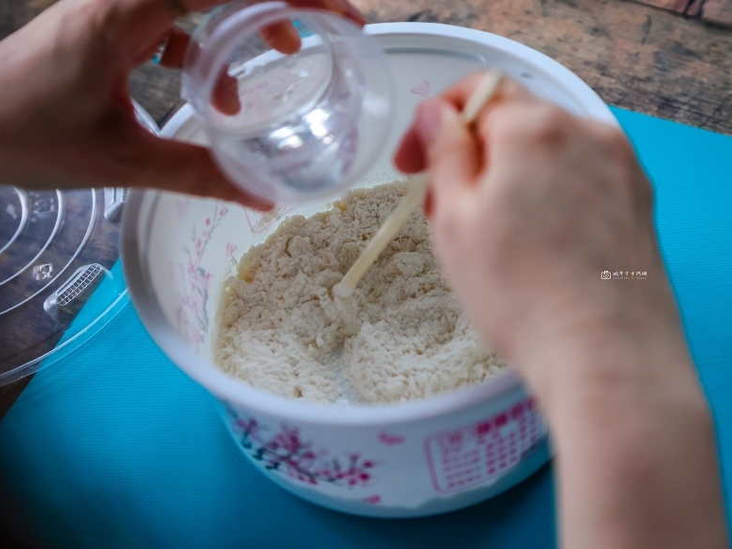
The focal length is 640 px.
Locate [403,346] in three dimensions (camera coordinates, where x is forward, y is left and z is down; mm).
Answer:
(603, -35, 68)

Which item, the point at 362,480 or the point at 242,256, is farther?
the point at 242,256

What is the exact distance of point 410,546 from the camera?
56 centimetres

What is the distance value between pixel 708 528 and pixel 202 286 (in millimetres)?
450

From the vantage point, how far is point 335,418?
398 mm

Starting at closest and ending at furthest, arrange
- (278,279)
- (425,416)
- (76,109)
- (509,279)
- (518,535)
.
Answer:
(509,279), (425,416), (76,109), (518,535), (278,279)

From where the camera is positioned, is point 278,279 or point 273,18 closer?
point 273,18

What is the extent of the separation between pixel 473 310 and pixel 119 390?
0.45m

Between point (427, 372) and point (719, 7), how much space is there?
660 millimetres

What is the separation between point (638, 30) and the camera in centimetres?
85

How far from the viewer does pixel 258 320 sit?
65cm

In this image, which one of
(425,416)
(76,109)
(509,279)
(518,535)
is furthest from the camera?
(518,535)

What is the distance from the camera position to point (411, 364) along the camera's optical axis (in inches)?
22.8

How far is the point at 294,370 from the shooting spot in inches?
23.5

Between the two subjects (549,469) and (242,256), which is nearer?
(549,469)

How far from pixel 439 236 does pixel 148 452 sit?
1.38 ft

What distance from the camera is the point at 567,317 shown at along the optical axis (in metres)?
0.32

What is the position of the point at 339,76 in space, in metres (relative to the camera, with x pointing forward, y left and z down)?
(0.52, 0.02, -0.16)

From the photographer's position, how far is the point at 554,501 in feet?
1.85

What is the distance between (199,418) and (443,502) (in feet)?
0.86

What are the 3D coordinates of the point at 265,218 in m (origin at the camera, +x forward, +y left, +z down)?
(0.71, 0.11, -0.06)

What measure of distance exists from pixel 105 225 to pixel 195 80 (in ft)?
1.25

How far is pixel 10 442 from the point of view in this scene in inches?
25.6
